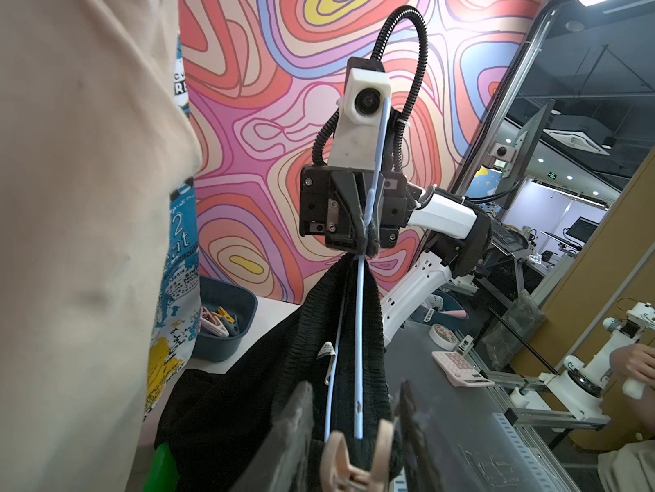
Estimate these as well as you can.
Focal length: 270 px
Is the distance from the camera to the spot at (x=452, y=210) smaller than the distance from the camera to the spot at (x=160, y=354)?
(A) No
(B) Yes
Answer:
A
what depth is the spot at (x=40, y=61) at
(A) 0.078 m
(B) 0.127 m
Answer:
A
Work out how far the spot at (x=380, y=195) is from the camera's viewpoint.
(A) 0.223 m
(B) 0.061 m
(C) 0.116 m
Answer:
A
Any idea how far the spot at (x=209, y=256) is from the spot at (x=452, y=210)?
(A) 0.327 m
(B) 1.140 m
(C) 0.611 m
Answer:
C
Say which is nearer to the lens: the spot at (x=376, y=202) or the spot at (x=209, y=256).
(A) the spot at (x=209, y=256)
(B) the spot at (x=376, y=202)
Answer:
B
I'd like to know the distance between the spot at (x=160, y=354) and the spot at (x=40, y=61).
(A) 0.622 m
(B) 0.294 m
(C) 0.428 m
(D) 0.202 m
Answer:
B
